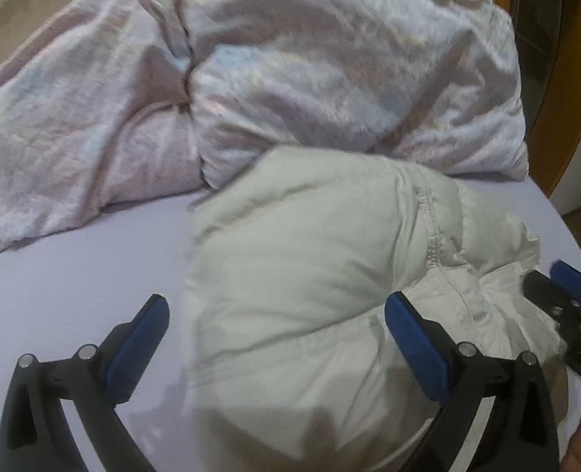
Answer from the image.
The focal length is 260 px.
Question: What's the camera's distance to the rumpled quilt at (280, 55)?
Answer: 9.6 inches

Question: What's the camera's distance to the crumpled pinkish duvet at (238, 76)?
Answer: 9.5 inches

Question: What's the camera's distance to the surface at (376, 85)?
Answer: 10.0 inches

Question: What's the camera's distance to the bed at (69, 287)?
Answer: 7.7 inches

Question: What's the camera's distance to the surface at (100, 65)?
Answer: 7.8 inches

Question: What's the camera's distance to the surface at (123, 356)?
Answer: 2.6 inches

